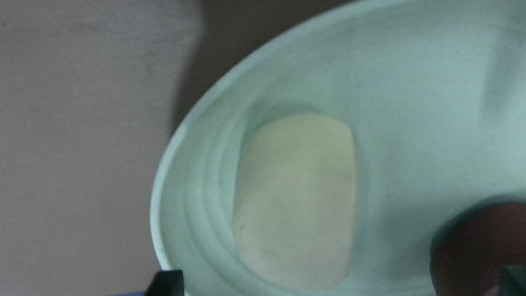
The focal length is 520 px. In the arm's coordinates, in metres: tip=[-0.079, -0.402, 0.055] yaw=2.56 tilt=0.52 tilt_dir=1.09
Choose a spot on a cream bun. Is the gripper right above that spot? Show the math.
Cream bun: pixel (297, 200)
Going straight down, the gripper lands at: (332, 238)
Offset right in the picture: about -0.011 m
Offset up in the picture: about 0.015 m
Picture right, in the arm's axes = (cos(yaw), sin(yaw)) = (cos(2.56), sin(2.56)) = (-0.836, 0.549)
Picture up, in the arm's axes = (-sin(yaw), cos(yaw)) = (-0.549, -0.836)
Move = offset right * picture right + offset up * picture up = -0.011 * (-0.836, 0.549) + 0.015 * (-0.549, -0.836) = (0.001, -0.019) m
Goal = tip + move = (-0.079, -0.402) + (0.001, -0.019) = (-0.078, -0.421) m
Length of the move = sqrt(0.001^2 + (-0.019)^2) = 0.019 m
Lined up (within 0.02 m)? 0.019 < 0.02, so yes
